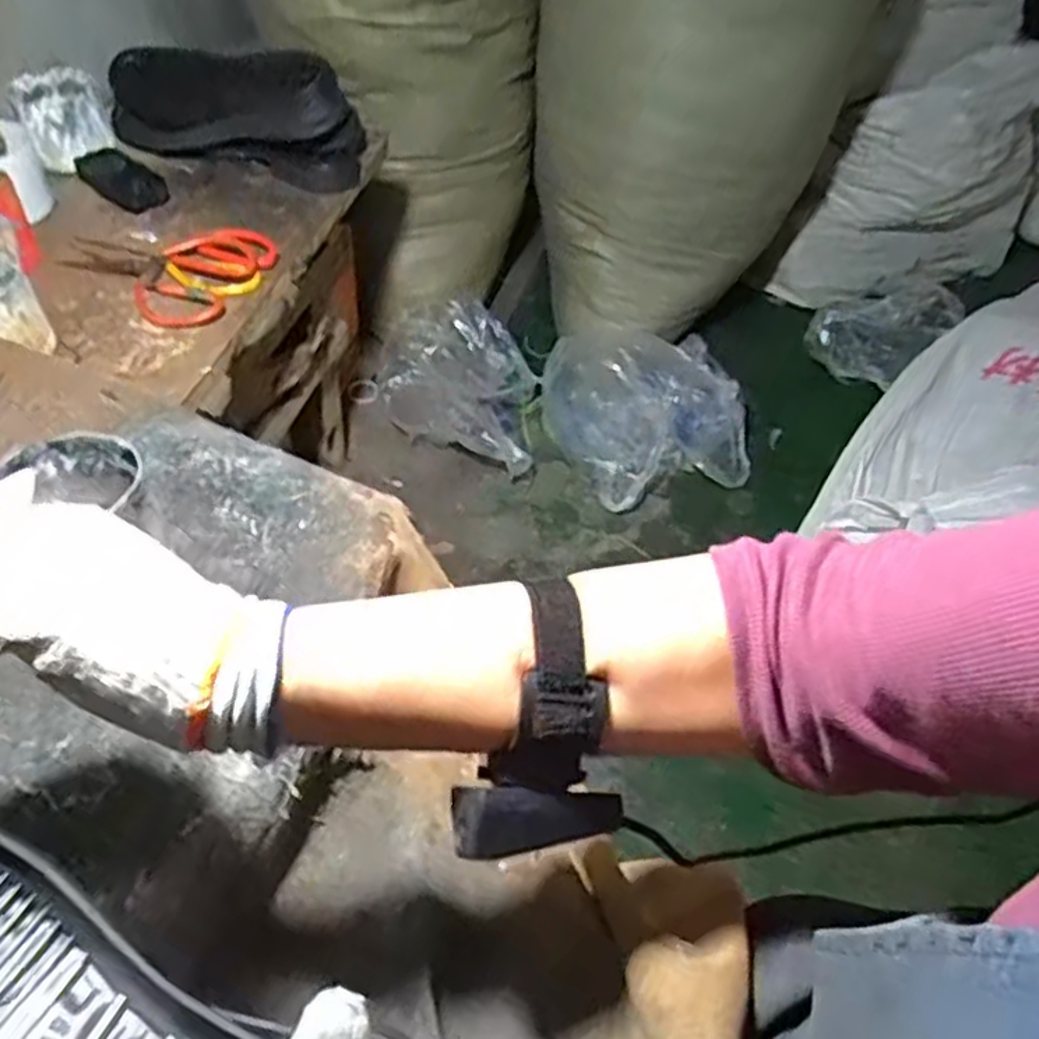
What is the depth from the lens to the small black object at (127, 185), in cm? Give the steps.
Edges: (82, 155), (163, 204)
Real span parallel to the image plane ≈ 10.4 cm
Apparent span = √((163 − 82)² + (204 − 155)²) = 95 px
Focal length ≈ 830 px
Depth = focal length × real span / apparent span = 830 × 10.4 / 95 = 90.9 cm
